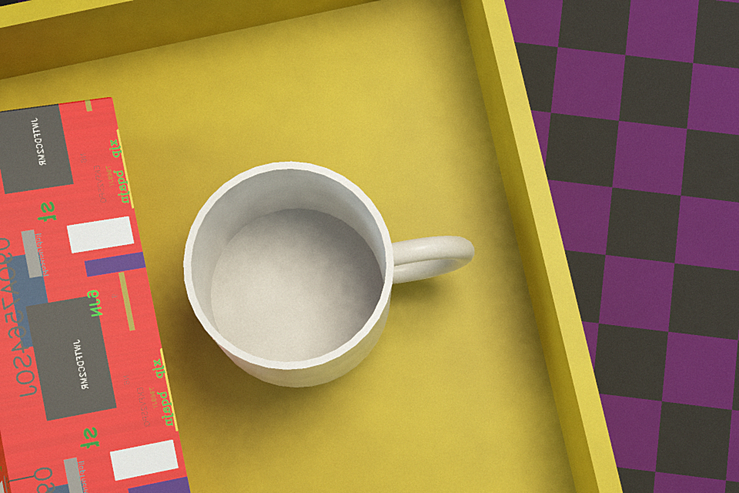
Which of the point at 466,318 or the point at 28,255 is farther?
the point at 466,318

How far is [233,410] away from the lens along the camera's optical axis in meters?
0.749

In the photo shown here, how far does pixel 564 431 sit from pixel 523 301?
0.208 feet

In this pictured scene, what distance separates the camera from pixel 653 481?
29.42 inches

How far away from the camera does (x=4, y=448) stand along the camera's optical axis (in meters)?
0.661

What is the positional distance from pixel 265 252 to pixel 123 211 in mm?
86

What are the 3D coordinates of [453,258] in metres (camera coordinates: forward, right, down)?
(0.690, 0.036, 0.005)

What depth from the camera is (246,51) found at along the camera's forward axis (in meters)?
0.777

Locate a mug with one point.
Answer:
(301,271)

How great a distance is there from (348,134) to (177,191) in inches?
3.33

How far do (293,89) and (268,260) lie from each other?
0.083 metres

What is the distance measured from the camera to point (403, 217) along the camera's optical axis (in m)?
0.764

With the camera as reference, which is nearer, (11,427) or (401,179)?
(11,427)

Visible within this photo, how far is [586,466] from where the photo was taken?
27.25 inches

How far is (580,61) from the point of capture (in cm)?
78.0

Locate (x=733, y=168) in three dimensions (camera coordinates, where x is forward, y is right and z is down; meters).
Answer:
(0.771, 0.172, -0.037)

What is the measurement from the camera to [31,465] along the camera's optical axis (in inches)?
26.07
